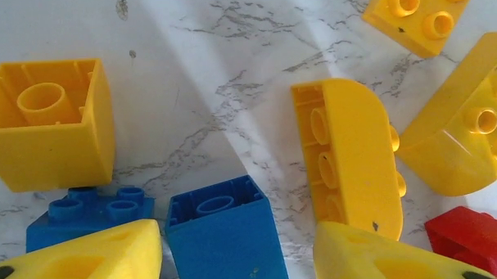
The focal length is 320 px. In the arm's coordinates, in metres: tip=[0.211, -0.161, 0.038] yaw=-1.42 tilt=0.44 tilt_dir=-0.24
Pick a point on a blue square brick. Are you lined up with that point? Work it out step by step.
Blue square brick: pixel (228, 265)
Going straight down, the gripper lands at: (237, 236)
Gap right in the picture ≈ -0.003 m
Gap up in the picture ≈ -0.009 m
Picture right, in the arm's axes = (cos(yaw), sin(yaw)) = (cos(-1.42), sin(-1.42)) = (0.150, -0.989)
Picture up, in the arm's axes = (-sin(yaw), cos(yaw)) = (0.989, 0.150)
Move = gap right × picture right + gap up × picture up = -0.003 × (0.150, -0.989) + (-0.009) × (0.989, 0.150) = (-0.009, 0.002) m
Goal = tip + move = (0.211, -0.161) + (-0.009, 0.002) = (0.202, -0.159) m
Length of the move = √((-0.009)² + 0.002²) = 0.009 m
Lined up (within 0.02 m)? 0.009 < 0.02, so yes
